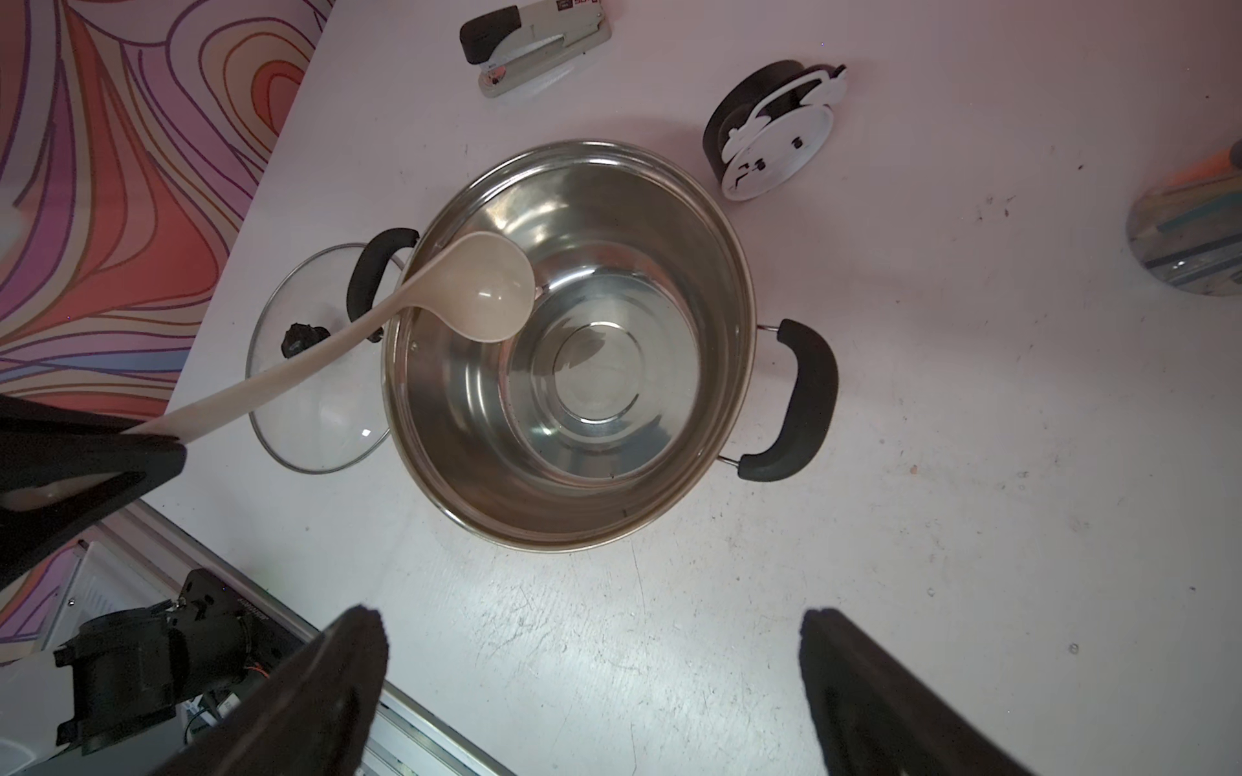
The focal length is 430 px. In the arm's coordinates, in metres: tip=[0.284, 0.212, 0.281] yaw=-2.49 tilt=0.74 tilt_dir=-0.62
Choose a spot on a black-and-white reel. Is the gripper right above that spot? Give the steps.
Black-and-white reel: at (773, 131)
Where the gripper would land: (691, 537)
Offset right in the image: about 0.076 m
Offset up in the image: about 0.270 m
Image right, in the arm's axes = (cos(yaw), sin(yaw)) = (cos(-2.49), sin(-2.49)) = (-0.795, -0.606)
Image up, in the arm's axes = (-sin(yaw), cos(yaw)) = (0.606, -0.795)
Move = offset right * image right + offset up * image up = 0.076 * (-0.795, -0.606) + 0.270 * (0.606, -0.795) = (0.103, -0.261) m
Target = tip + move = (0.284, 0.212) + (0.103, -0.261) = (0.387, -0.049) m
Length of the move = sqrt(0.103^2 + (-0.261)^2) = 0.281 m
Lined up (within 0.02 m)? 0.281 >= 0.02, so no
